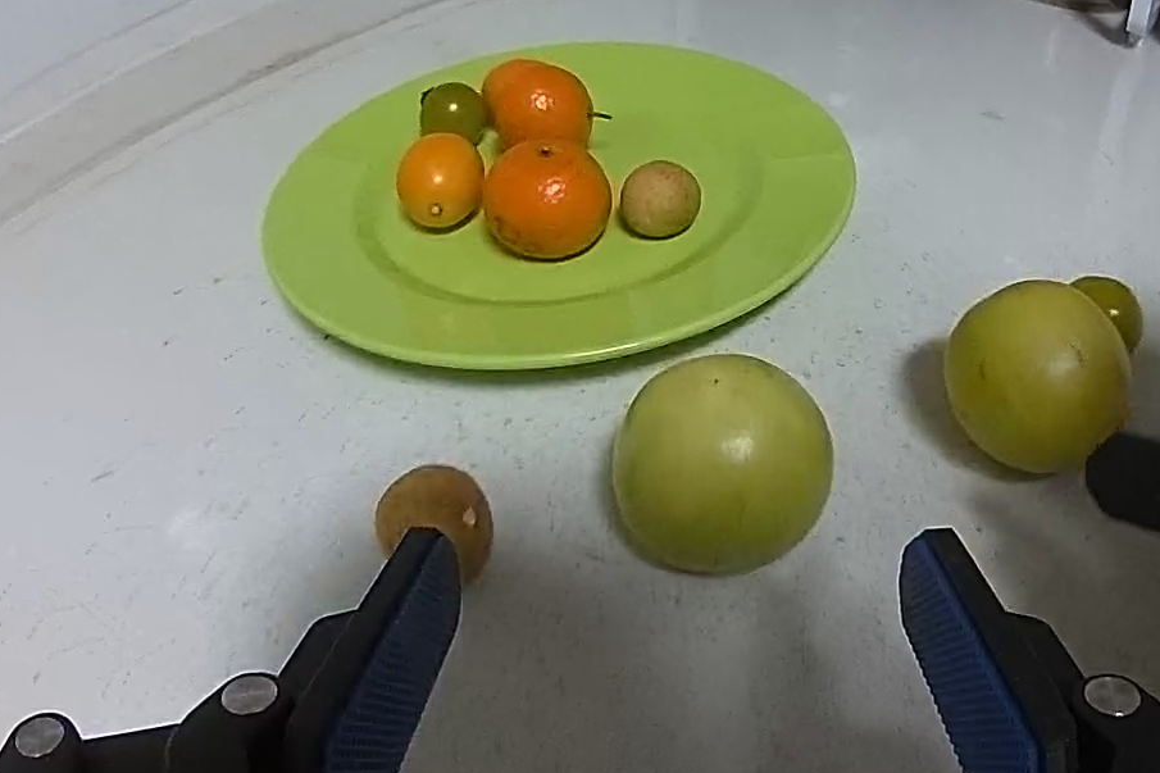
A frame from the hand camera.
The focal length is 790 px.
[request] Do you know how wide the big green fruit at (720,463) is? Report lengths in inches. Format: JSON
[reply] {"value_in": 1.9}
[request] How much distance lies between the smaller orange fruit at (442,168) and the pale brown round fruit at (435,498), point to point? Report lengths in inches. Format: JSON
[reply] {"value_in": 5.3}
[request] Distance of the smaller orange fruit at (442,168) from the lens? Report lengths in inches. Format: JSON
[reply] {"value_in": 10.2}
